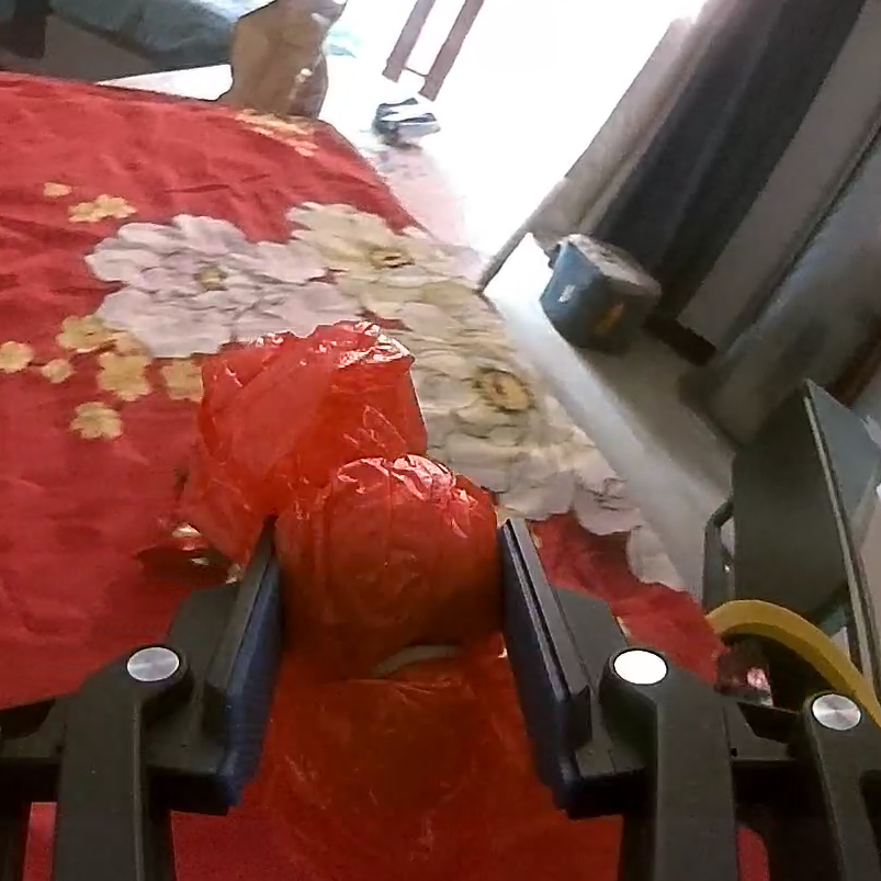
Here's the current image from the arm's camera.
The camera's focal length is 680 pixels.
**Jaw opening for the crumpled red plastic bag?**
3.6 cm

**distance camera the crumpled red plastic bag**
10.7 cm

